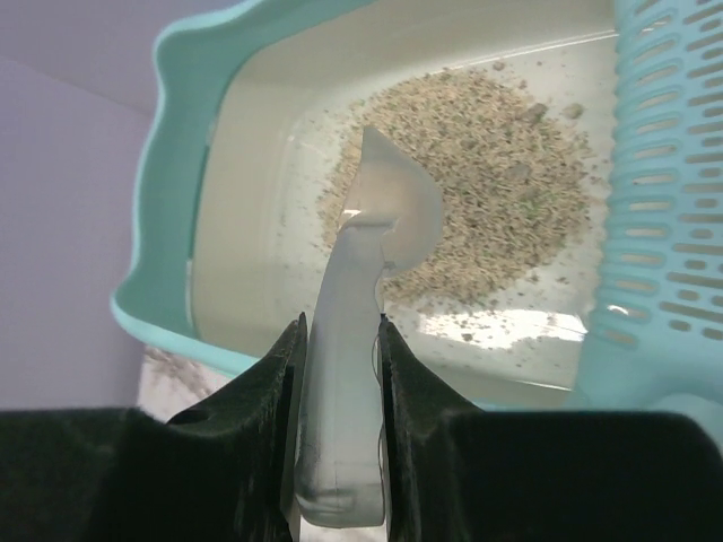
The camera is separated from point 496,88 by 371 millimeters.
In this image, the depth of point 244,455 is roughly 61 millimeters.
The camera is separated from point 602,37 by 320 millimeters.
